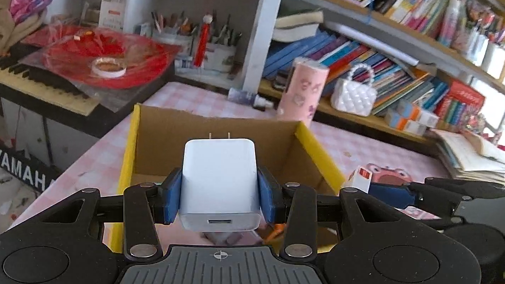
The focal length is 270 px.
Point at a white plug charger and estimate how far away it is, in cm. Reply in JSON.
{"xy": [219, 179], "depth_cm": 13.4}
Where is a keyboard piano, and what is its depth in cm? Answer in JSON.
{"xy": [15, 74], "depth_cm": 52.2}
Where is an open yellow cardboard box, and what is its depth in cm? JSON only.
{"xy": [129, 148], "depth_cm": 24.5}
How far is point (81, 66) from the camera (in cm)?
52.9
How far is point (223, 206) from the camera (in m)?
0.123
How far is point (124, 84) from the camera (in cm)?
52.3
